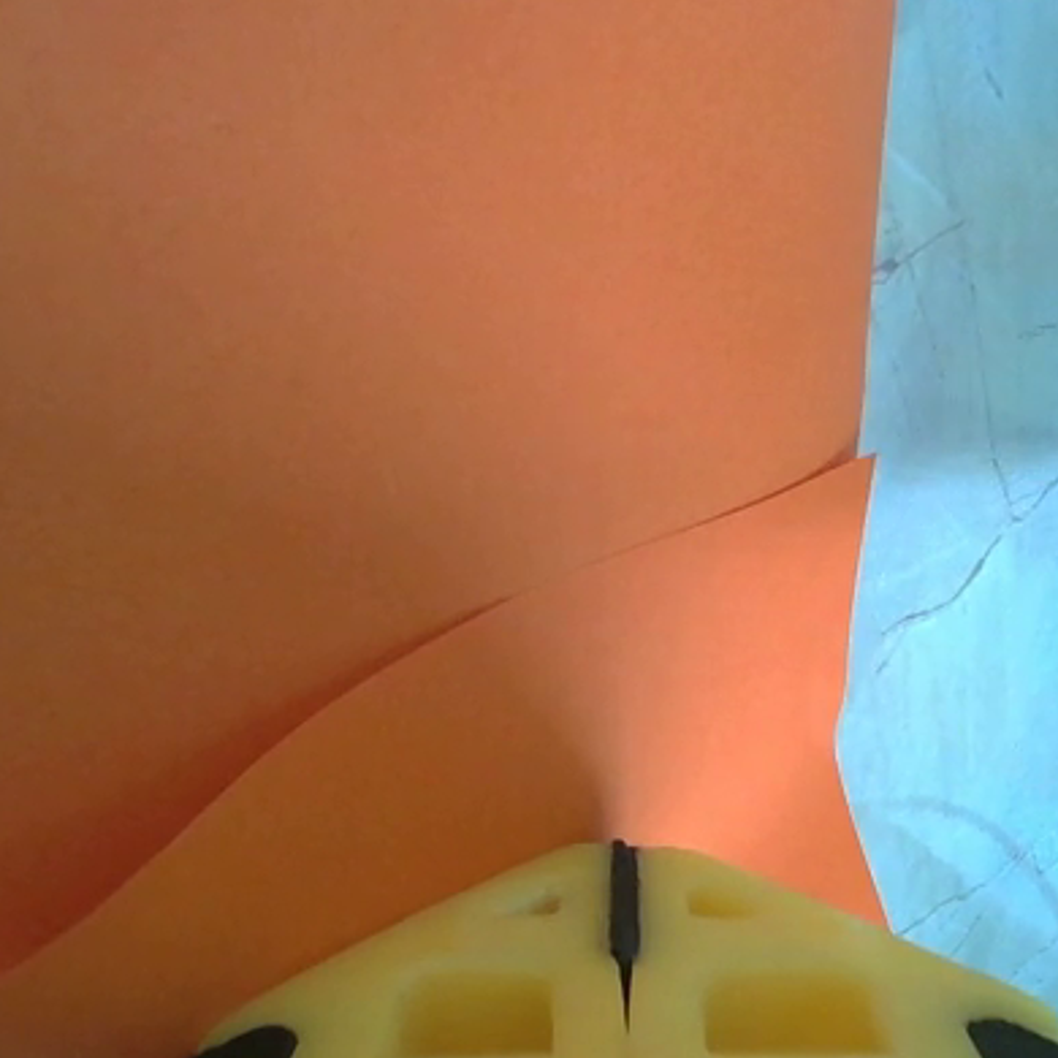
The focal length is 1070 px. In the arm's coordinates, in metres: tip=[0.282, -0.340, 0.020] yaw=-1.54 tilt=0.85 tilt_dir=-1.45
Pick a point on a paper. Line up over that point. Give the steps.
Paper: pixel (310, 259)
Going straight down, the gripper lands at: (598, 891)
Offset right in the picture ≈ -0.023 m
Offset up in the picture ≈ 0.059 m
Picture right, in the arm's axes = (cos(yaw), sin(yaw)) = (cos(-1.54), sin(-1.54)) = (0.031, -1.000)
Picture up, in the arm's axes = (-sin(yaw), cos(yaw)) = (1.000, 0.031)
Move = offset right × picture right + offset up × picture up = -0.023 × (0.031, -1.000) + 0.059 × (1.000, 0.031) = (0.058, 0.025) m
Goal = tip + move = (0.282, -0.340) + (0.058, 0.025) = (0.340, -0.315) m
Length of the move = √(0.058² + 0.025²) = 0.063 m
Lined up before the move (within 0.02 m)? 0.063 ≥ 0.02, so no
